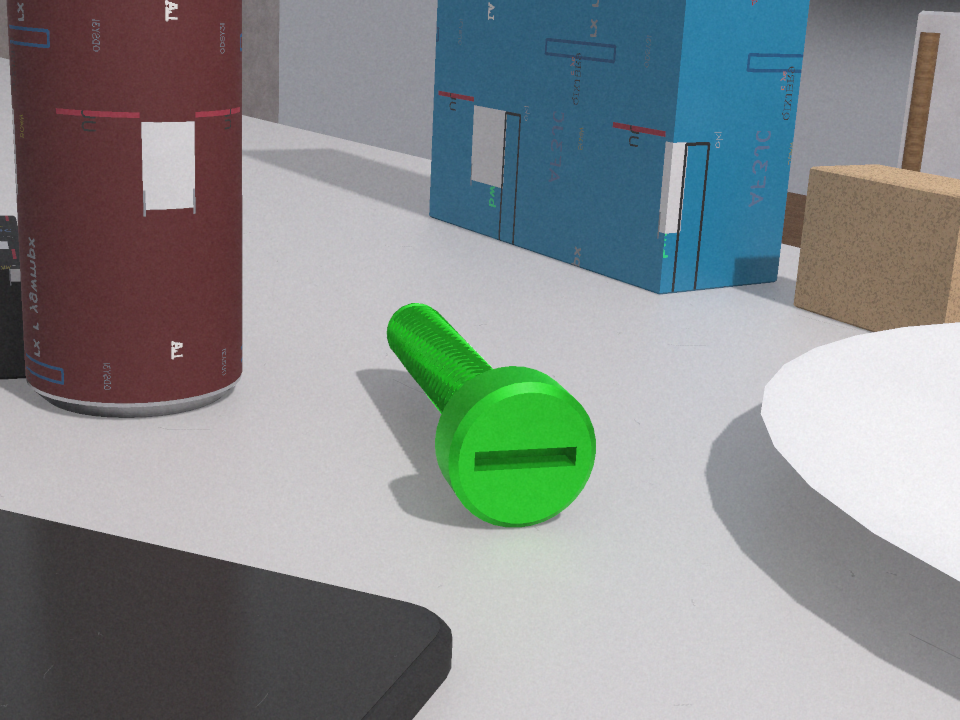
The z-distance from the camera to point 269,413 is 315 millimetres.
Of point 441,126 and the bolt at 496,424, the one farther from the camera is point 441,126.
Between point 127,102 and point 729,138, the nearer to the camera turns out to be point 127,102.
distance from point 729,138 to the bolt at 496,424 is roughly 248 millimetres
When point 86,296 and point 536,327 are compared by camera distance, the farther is point 536,327.
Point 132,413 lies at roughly 305 millimetres from the camera.
